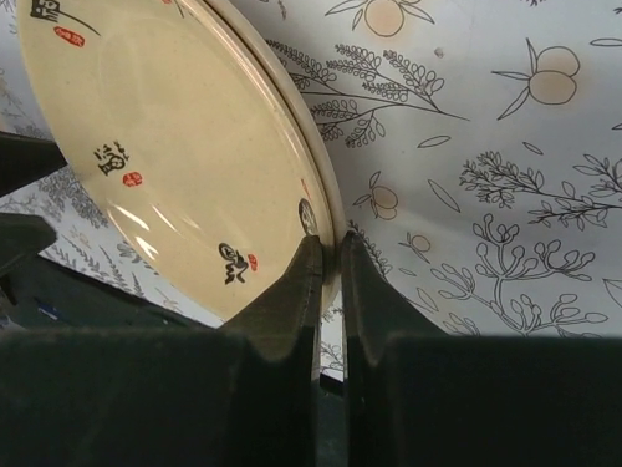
How far is the cream plate near (171, 125) displaced sideways from the gripper fingers? Answer: Estimate: 2.6 in to the left.
What forward advance puts the fingertips level with the cream plate near (171, 125)? Answer: The cream plate near (171, 125): 2.4 in.
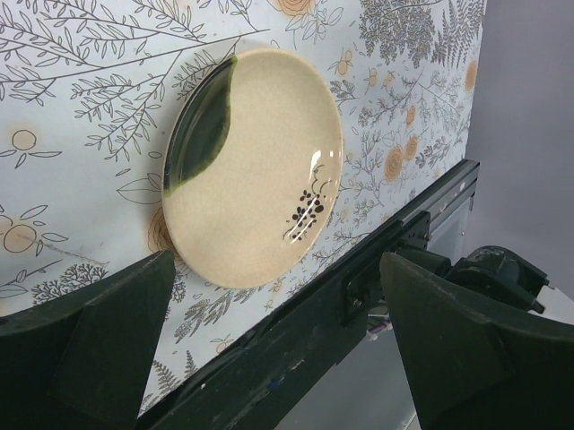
How far is the plate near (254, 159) displaced sideways from the gripper fingers? Answer: Estimate: 0.6 in to the left.
What forward advance puts the fingertips level with the plate? Answer: The plate: 3.7 in.
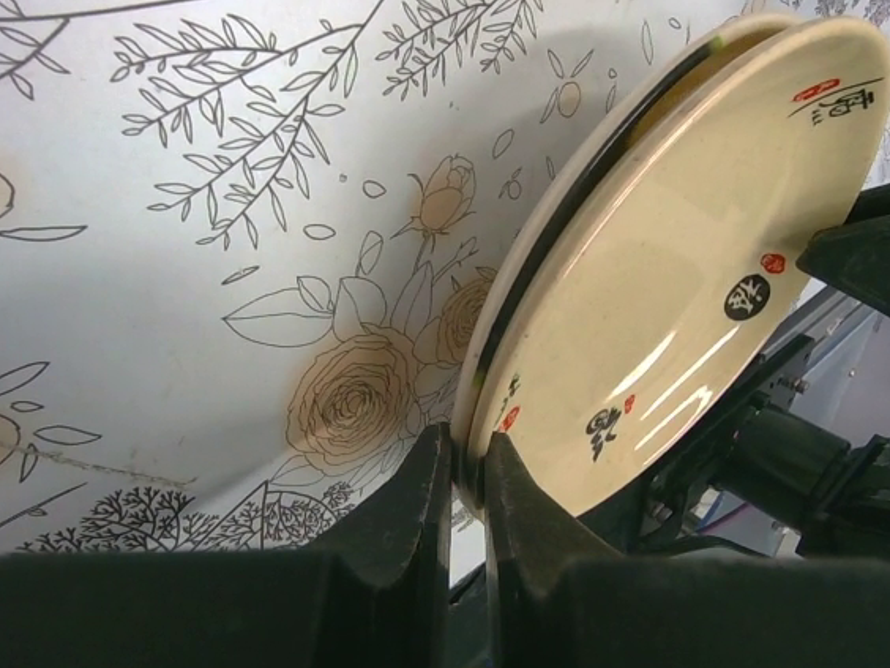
How far is the plate near (669, 277) displaced sideways from the gripper fingers? Answer: Estimate: 2.3 in to the right.
What forward advance puts the fingertips level with the plate near (669, 277)? Answer: The plate near (669, 277): 2.3 in.
